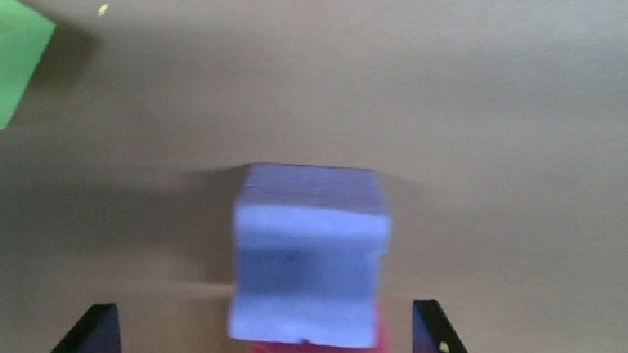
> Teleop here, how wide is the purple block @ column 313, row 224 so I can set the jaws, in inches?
Approximately 2.1in.
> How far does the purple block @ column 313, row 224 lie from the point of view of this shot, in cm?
Approximately 18.8cm.
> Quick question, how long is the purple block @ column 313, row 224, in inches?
Approximately 3.1in.
